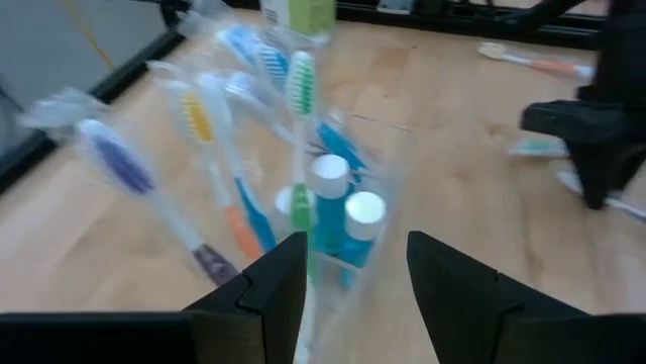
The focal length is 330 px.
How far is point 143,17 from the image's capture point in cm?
249.1

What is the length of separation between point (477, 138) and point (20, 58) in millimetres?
2929

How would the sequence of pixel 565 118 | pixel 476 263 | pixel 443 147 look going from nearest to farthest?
1. pixel 476 263
2. pixel 565 118
3. pixel 443 147

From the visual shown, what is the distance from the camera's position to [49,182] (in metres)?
0.335

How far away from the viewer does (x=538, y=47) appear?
0.474 m

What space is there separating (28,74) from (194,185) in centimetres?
252.3

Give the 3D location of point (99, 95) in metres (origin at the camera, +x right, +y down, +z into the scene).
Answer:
(-0.283, -0.112, 0.405)

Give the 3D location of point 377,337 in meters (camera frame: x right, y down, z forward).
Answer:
(0.037, 0.109, 0.233)

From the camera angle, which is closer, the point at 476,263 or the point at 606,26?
the point at 476,263

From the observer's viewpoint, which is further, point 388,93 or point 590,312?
point 388,93

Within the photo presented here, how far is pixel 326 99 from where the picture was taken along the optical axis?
410 millimetres

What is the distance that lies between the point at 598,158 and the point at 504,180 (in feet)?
0.250

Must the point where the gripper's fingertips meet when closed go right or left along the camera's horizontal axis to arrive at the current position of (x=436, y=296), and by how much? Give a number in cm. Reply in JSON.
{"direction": "right", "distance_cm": 1.8}

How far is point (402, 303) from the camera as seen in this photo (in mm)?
247

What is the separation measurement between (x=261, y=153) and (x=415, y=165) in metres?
0.163

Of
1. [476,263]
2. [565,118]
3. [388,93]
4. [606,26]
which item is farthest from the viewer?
[388,93]

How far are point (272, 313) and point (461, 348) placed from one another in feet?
0.140

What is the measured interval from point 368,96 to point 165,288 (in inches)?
12.07

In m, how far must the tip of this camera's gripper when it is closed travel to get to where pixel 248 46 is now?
0.119

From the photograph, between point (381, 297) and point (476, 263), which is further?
point (381, 297)

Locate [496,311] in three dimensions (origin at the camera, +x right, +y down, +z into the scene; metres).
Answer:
(0.031, 0.023, 0.059)

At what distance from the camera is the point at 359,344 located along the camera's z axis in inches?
9.09

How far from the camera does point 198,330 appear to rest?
0.037 m

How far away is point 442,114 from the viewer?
0.385 metres

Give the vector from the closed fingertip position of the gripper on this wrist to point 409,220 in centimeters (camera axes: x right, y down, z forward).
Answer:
(6.5, 1.3, 18.4)

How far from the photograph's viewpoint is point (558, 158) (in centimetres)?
33.6

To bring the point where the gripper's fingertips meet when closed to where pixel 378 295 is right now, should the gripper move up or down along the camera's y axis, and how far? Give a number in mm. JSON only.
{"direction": "down", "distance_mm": 66}
